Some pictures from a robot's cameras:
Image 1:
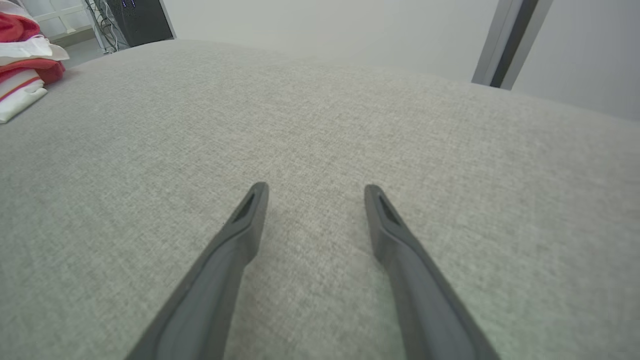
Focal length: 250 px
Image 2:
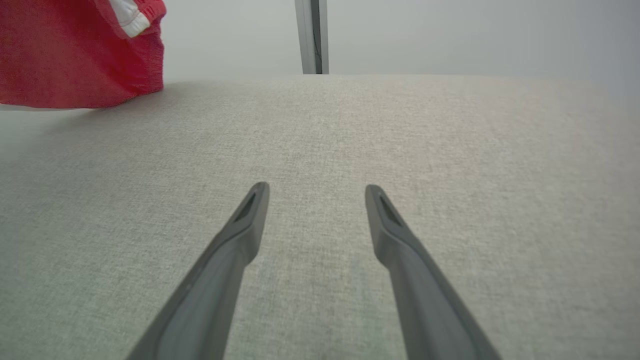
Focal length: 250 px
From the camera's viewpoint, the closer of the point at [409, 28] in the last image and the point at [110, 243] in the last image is the point at [110, 243] in the last image.
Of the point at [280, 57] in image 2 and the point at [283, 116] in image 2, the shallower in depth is the point at [283, 116] in image 2.
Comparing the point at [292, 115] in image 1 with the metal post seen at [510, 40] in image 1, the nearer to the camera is the point at [292, 115] in image 1.
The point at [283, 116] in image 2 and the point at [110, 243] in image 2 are 6.8 in apart.
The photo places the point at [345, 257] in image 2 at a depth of 5.4 in.
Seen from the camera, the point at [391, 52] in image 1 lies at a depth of 20.4 in.
